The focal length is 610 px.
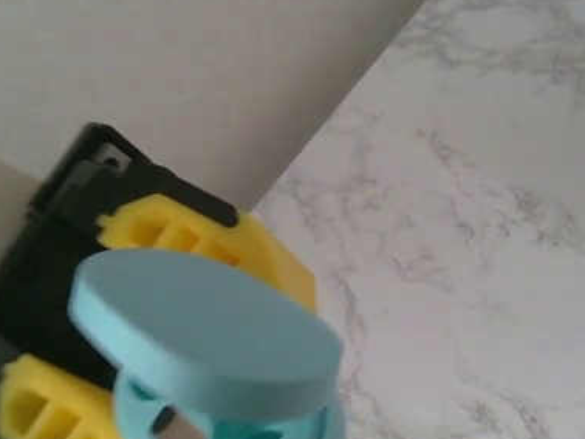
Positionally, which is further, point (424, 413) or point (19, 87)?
point (19, 87)

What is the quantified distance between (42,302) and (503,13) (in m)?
0.60

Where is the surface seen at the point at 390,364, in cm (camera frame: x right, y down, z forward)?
(8.5, 12.6, 51.6)

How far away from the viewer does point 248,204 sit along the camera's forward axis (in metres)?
0.83

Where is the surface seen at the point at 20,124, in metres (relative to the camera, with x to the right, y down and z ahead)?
(-0.286, -0.099, 0.648)

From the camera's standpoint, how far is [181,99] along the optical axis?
72.1 centimetres

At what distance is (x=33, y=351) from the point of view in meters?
0.16

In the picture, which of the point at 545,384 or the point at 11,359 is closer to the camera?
the point at 11,359

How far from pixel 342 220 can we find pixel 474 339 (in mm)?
215

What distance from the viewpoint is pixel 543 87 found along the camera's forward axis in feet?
1.83

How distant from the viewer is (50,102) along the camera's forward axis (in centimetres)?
65.2

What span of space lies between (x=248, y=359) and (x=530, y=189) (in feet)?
1.54

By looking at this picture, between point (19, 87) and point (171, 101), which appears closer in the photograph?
point (19, 87)

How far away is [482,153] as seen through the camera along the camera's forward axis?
566mm

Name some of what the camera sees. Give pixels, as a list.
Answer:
- case [232,427]

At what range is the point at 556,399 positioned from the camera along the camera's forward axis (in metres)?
0.41

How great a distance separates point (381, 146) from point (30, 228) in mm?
526

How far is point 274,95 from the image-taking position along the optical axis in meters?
0.78
